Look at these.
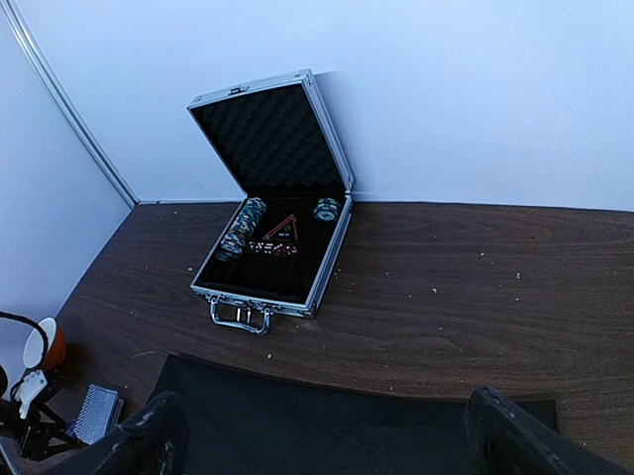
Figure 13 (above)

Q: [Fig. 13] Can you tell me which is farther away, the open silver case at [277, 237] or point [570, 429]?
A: open silver case at [277, 237]
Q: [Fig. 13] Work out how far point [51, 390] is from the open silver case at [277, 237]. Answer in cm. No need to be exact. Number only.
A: 44
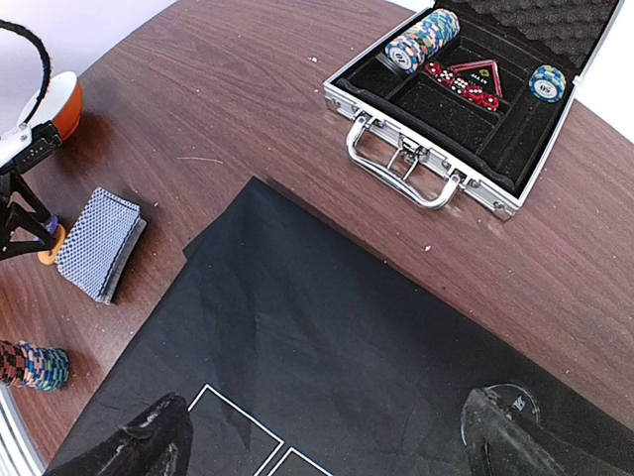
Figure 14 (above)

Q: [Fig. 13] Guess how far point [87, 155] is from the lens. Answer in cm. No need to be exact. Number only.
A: 72
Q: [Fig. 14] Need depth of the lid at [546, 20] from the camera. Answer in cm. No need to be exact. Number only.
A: 25
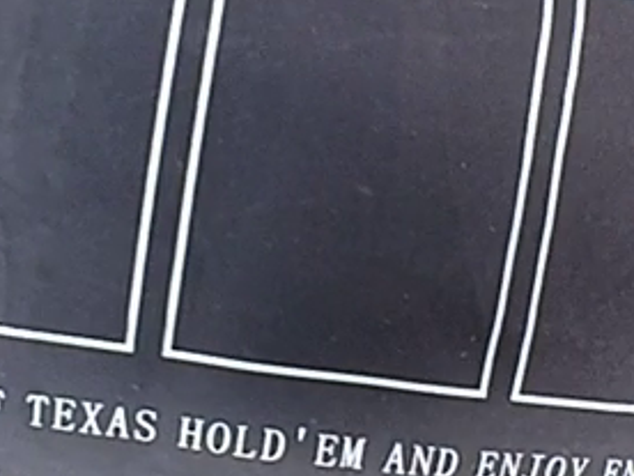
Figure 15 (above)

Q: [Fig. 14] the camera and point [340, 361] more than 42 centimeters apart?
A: No.
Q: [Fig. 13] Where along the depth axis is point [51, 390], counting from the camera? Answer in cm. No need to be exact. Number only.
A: 34
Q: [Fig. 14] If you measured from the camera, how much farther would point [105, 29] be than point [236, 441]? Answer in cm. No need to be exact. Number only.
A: 24
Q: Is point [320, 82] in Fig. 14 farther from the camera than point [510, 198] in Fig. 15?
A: Yes.
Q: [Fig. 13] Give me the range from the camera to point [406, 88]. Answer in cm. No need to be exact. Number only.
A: 40
